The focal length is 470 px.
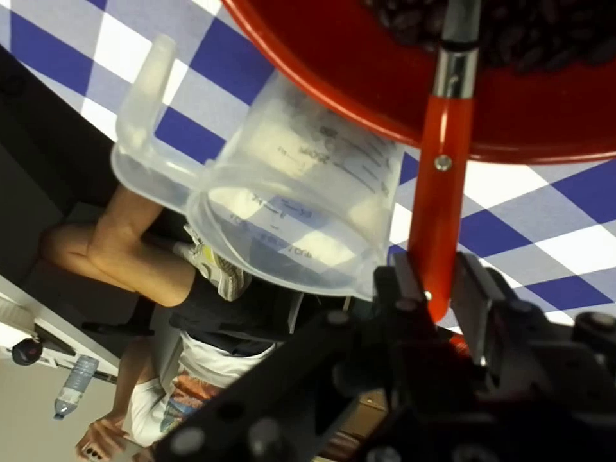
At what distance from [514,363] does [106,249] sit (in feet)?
3.56

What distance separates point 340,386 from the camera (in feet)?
0.39

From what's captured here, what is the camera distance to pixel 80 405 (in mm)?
2382

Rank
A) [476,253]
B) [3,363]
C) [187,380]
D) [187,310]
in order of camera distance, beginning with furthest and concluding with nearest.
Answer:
1. [3,363]
2. [187,380]
3. [187,310]
4. [476,253]

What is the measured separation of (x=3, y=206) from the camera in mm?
2304

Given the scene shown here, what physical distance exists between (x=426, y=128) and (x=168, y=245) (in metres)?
1.11

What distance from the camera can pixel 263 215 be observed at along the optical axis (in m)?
0.19

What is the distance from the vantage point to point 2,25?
277mm

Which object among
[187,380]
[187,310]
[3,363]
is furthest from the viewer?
[3,363]

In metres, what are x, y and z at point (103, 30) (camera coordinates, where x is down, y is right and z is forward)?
(-0.104, -0.106, 0.254)

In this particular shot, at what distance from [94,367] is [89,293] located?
0.875 ft

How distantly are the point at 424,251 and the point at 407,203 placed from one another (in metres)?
0.14

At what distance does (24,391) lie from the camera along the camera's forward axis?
2.42m

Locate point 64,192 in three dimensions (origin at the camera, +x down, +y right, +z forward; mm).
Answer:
(-201, -1249, 2537)

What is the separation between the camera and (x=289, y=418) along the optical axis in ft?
0.30

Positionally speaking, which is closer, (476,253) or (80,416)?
(476,253)

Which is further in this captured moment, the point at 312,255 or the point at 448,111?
the point at 312,255

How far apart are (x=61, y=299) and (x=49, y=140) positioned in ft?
2.67

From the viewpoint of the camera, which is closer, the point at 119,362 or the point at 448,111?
the point at 448,111

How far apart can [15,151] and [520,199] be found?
2.50 m

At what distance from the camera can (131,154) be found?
18.8cm

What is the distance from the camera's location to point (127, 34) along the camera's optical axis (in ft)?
0.82

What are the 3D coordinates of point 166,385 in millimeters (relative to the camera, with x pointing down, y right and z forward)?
(545, -493, 1699)
